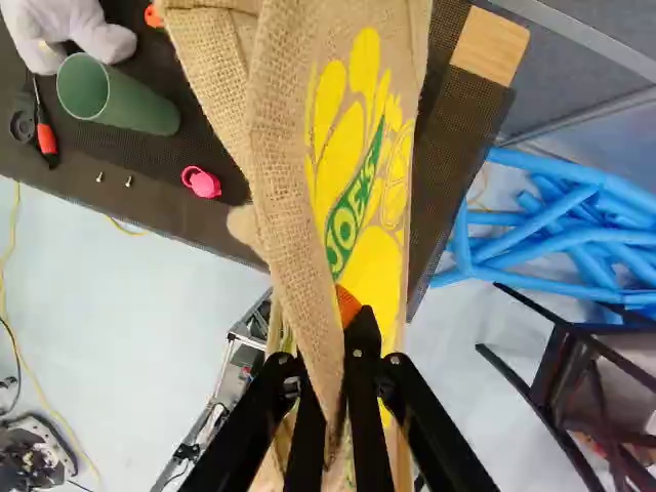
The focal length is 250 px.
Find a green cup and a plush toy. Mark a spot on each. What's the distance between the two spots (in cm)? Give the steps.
Green cup: pixel (98, 94), depth ≈ 38.3 cm
Plush toy: pixel (106, 38), depth ≈ 40.6 cm
Gap across the image ≈ 12.1 cm
Depth gap = 40.6 - 38.3 = 2.3 cm
Total distance = √(gap across the image² + depth gap²) = √(12.1² + 2.3²) = 12.3 cm
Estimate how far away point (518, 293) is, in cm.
104.4
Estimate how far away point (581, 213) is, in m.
0.983
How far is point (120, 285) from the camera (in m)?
1.290
